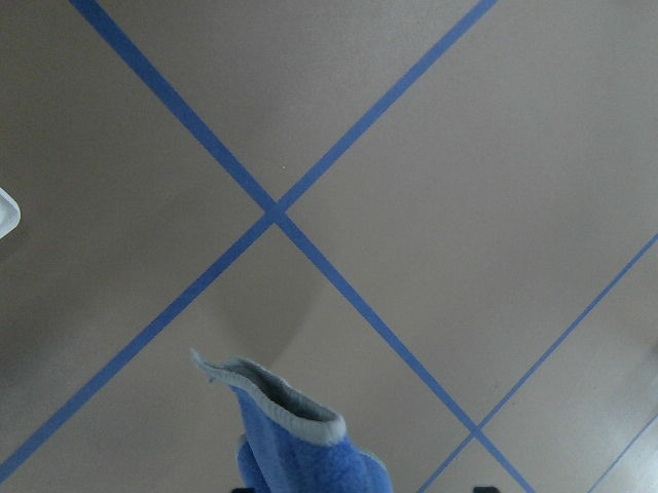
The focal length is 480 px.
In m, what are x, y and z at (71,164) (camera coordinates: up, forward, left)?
(0.047, 0.266, 0.143)

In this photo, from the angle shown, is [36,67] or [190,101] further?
[190,101]

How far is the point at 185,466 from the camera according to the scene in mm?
378

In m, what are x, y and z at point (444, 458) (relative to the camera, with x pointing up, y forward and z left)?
(-0.240, 0.548, -0.132)

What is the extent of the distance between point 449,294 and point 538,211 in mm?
122

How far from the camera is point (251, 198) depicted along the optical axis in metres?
0.323

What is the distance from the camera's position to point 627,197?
21.03 inches

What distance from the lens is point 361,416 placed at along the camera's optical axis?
17.89 inches

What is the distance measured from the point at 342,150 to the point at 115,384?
226mm

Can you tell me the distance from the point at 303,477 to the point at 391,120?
245 millimetres

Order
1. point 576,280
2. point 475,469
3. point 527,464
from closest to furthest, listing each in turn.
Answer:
point 576,280 < point 475,469 < point 527,464

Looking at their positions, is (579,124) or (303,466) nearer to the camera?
(303,466)

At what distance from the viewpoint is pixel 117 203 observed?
285 mm

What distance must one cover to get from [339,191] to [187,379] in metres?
0.178

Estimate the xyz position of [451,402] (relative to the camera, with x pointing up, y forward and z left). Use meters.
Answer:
(-0.165, 0.515, -0.132)

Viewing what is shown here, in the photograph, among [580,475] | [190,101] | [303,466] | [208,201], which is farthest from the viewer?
[580,475]

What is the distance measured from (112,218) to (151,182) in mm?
31

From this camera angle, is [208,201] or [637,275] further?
[637,275]

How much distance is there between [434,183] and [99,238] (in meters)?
0.253

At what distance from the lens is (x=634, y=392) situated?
0.736m

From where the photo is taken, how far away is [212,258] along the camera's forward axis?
0.325 m

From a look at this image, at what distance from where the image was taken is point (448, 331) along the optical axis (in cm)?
47.1

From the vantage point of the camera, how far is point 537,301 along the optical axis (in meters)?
0.523
